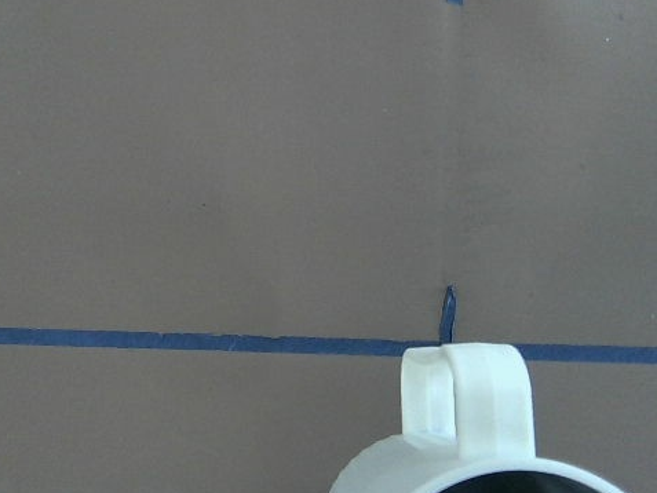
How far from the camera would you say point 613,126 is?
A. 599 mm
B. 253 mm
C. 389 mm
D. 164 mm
C.
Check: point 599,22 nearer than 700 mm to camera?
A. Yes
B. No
A.
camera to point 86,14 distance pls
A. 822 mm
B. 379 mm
B.
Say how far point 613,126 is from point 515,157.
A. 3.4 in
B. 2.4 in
B.
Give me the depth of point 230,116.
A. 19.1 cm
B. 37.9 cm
B.
